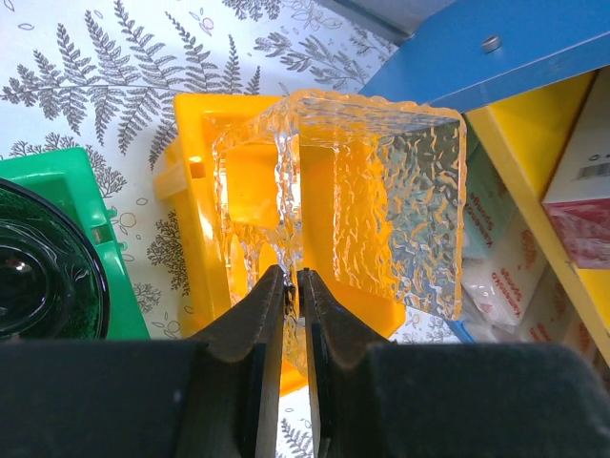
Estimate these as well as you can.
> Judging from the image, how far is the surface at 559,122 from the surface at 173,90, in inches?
9.2 in
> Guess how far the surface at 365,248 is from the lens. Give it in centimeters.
20.9 cm
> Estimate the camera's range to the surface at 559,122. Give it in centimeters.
21.0 cm
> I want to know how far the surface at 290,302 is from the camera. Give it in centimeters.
13.0 cm
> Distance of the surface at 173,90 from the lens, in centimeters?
24.0 cm
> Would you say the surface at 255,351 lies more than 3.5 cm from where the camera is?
Yes
